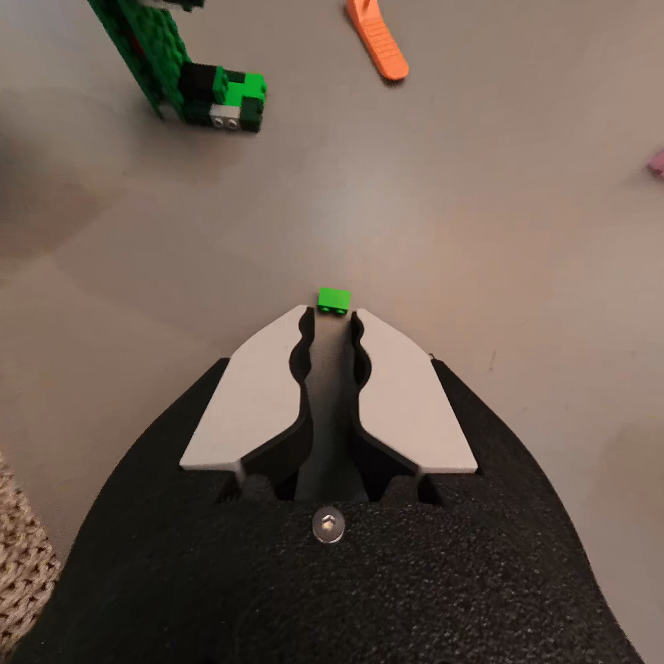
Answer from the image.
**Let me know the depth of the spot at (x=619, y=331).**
about 0.155 m

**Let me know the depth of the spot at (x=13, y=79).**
about 0.167 m

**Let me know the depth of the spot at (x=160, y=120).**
about 0.167 m

